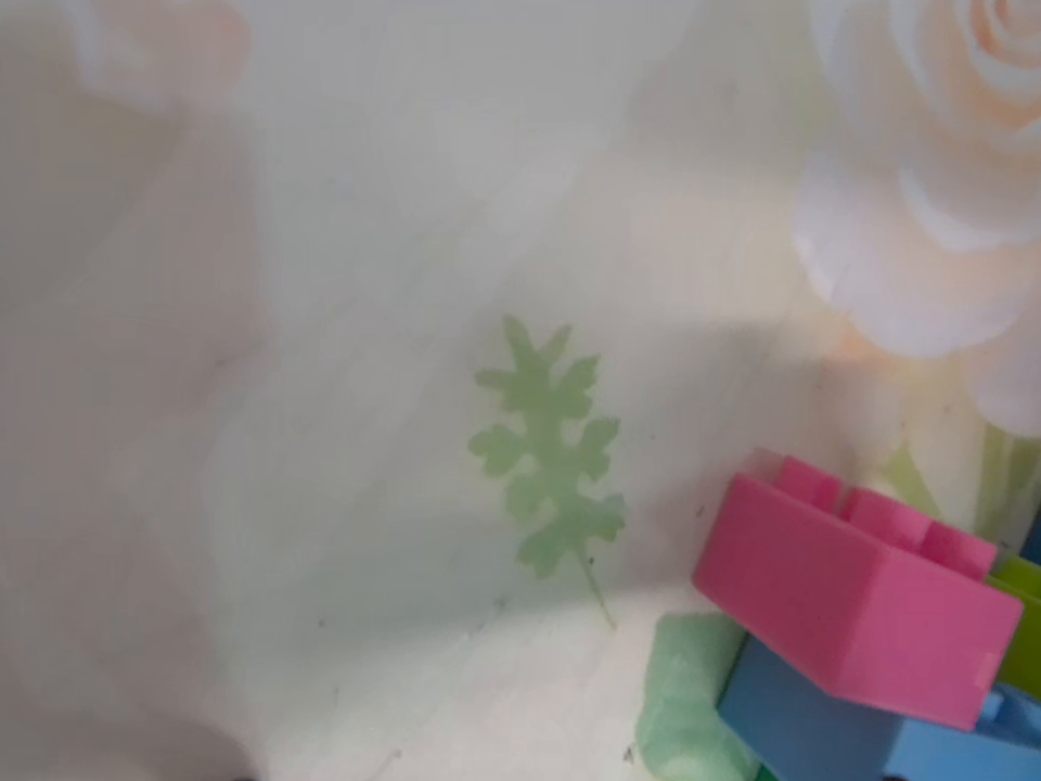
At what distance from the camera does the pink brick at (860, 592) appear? 0.098 meters
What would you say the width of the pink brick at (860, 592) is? 0.027 meters
